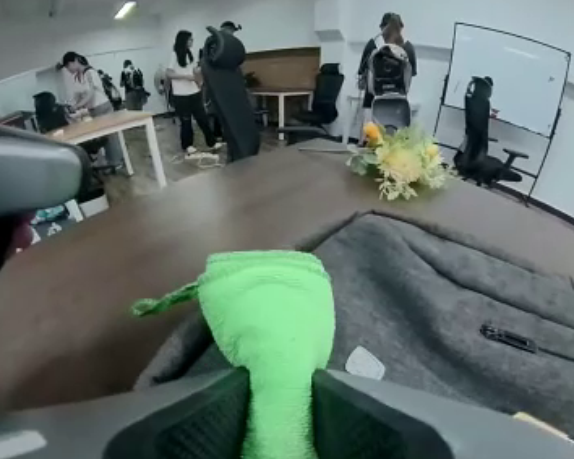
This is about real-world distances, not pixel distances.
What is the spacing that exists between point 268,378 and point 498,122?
10.735 feet

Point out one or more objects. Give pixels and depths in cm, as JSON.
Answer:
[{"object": "bright green cloth", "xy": [269, 331], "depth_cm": 9.5}]

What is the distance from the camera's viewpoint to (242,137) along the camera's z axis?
107.7cm

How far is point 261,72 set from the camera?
4064 millimetres

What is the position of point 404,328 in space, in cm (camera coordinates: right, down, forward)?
(8.0, 6.6, 14.9)

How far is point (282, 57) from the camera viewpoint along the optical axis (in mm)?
3664

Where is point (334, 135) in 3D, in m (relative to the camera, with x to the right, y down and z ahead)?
(0.715, -1.420, 3.572)

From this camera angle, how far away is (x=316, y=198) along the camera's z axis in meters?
0.388

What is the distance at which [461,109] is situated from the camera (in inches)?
86.23

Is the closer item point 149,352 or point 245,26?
point 149,352

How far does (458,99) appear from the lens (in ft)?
7.115

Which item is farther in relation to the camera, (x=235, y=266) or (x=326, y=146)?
(x=326, y=146)

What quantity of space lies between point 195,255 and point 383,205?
0.288 m

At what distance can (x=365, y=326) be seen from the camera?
0.493 ft

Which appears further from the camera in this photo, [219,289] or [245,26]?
[245,26]

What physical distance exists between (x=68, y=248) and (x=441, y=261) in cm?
42.8

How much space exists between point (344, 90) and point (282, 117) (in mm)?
975

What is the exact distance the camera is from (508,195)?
2.256 metres
